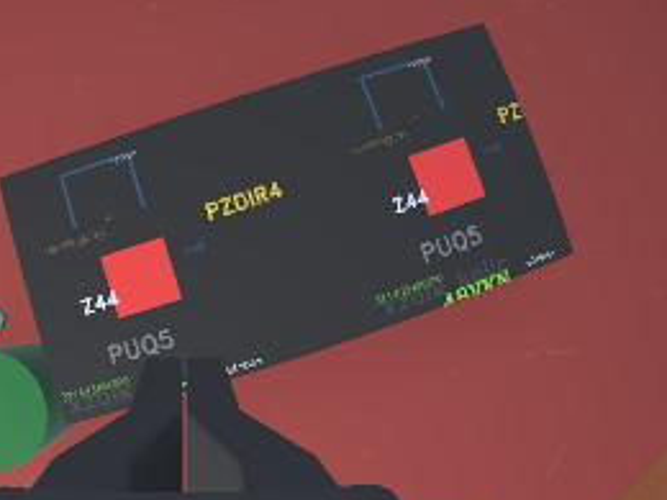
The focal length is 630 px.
If you measured from the camera, how much farther would the spot at pixel 622,462 be than the spot at pixel 224,160?
Answer:
~0.08m
I'd like to know which is nearer the camera: the spot at pixel 183,85 or the spot at pixel 345,98.
Answer:
The spot at pixel 345,98
Compute the norm of the vector from the box at 283,219 to the spot at pixel 622,462.
Answer:
~0.21m
Check the photo: how much farther is the spot at pixel 134,114 than the spot at pixel 268,147?
Answer:
~0.06m
